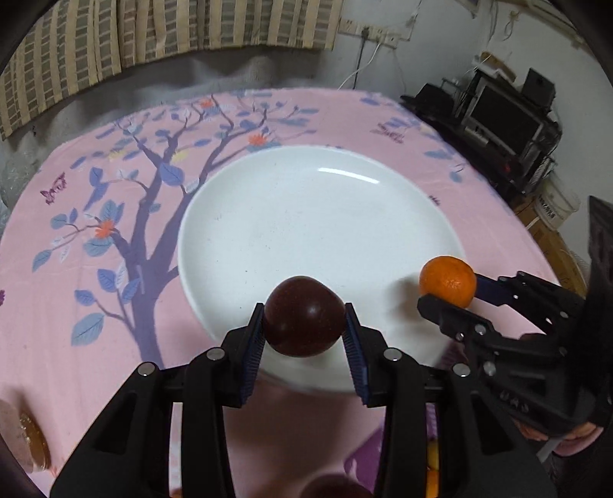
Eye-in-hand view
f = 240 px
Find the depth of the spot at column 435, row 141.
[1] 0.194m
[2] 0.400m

2

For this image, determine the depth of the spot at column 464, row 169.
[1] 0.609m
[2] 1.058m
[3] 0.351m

3

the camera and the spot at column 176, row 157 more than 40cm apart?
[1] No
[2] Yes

1

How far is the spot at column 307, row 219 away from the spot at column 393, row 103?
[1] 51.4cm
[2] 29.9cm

1

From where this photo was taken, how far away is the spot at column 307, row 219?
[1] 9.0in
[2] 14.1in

1

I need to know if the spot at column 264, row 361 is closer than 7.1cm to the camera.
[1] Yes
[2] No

2

